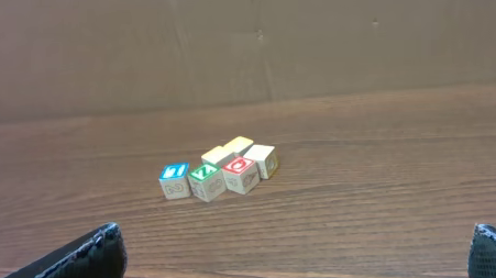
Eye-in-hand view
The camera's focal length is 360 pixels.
> How far back from the lens is the pale block at [240, 170]? Answer in centimeters. Roughly is fine. Format: JSON
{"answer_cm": 41}
> The gripper must shift which way to line up with the pale block at [240, 170], left or right? Format: JSON
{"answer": "left"}
